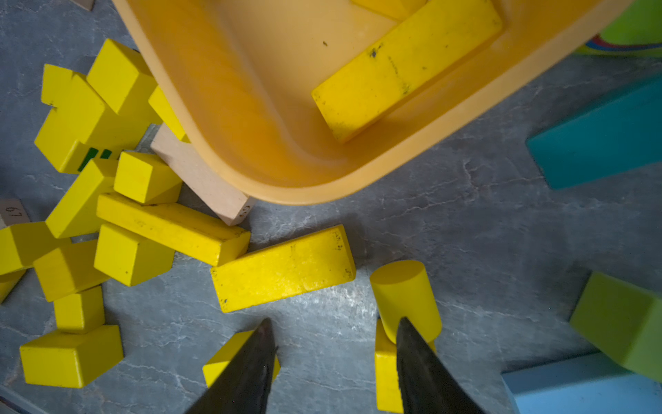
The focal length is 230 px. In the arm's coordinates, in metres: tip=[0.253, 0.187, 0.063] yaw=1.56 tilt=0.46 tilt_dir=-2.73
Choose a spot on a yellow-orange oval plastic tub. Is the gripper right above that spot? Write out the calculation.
Yellow-orange oval plastic tub: at (240, 58)
Spot straight below the gripper: (350, 284)
Error right in the picture ≈ -0.069 m
Error up in the picture ≈ 0.131 m
Picture right, in the arm's axes = (cos(yaw), sin(yaw)) = (cos(1.56), sin(1.56)) = (0.011, 1.000)
Picture up, in the arm's axes = (-sin(yaw), cos(yaw)) = (-1.000, 0.011)
Move = error right · picture right + error up · picture up = -0.069 · (0.011, 1.000) + 0.131 · (-1.000, 0.011) = (-0.132, -0.068) m
Goal = tip + move = (0.253, 0.187) + (-0.132, -0.068) = (0.121, 0.119) m
Length of the move = √((-0.132)² + (-0.068)²) = 0.148 m
Lined up (within 0.02 m)? 0.148 ≥ 0.02, so no
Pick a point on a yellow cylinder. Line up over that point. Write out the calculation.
Yellow cylinder: at (401, 282)
Spot straight below the gripper: (350, 284)
Error right in the picture ≈ 0.028 m
Error up in the picture ≈ 0.014 m
Picture right, in the arm's axes = (cos(yaw), sin(yaw)) = (cos(1.56), sin(1.56)) = (0.011, 1.000)
Picture up, in the arm's axes = (-sin(yaw), cos(yaw)) = (-1.000, 0.011)
Move = error right · picture right + error up · picture up = 0.028 · (0.011, 1.000) + 0.014 · (-1.000, 0.011) = (-0.014, 0.028) m
Goal = tip + move = (0.253, 0.187) + (-0.014, 0.028) = (0.239, 0.215) m
Length of the move = √((-0.014)² + 0.028²) = 0.031 m
Lined up already (within 0.02 m)? 0.031 ≥ 0.02, so no
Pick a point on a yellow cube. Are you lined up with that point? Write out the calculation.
Yellow cube: at (65, 360)
Spot straight below the gripper: (350, 284)
Error right in the picture ≈ -0.197 m
Error up in the picture ≈ -0.057 m
Picture right, in the arm's axes = (cos(yaw), sin(yaw)) = (cos(1.56), sin(1.56)) = (0.011, 1.000)
Picture up, in the arm's axes = (-sin(yaw), cos(yaw)) = (-1.000, 0.011)
Move = error right · picture right + error up · picture up = -0.197 · (0.011, 1.000) + (-0.057) · (-1.000, 0.011) = (0.055, -0.198) m
Goal = tip + move = (0.253, 0.187) + (0.055, -0.198) = (0.308, -0.011) m
Length of the move = √(0.055² + (-0.198)²) = 0.205 m
Lined up (within 0.02 m)? 0.205 ≥ 0.02, so no
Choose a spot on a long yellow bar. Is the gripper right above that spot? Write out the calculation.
Long yellow bar: at (180, 227)
Spot straight below the gripper: (350, 284)
Error right in the picture ≈ -0.094 m
Error up in the picture ≈ 0.035 m
Picture right, in the arm's axes = (cos(yaw), sin(yaw)) = (cos(1.56), sin(1.56)) = (0.011, 1.000)
Picture up, in the arm's axes = (-sin(yaw), cos(yaw)) = (-1.000, 0.011)
Move = error right · picture right + error up · picture up = -0.094 · (0.011, 1.000) + 0.035 · (-1.000, 0.011) = (-0.036, -0.094) m
Goal = tip + move = (0.253, 0.187) + (-0.036, -0.094) = (0.217, 0.093) m
Length of the move = √((-0.036)² + (-0.094)²) = 0.101 m
Lined up (within 0.02 m)? 0.101 ≥ 0.02, so no
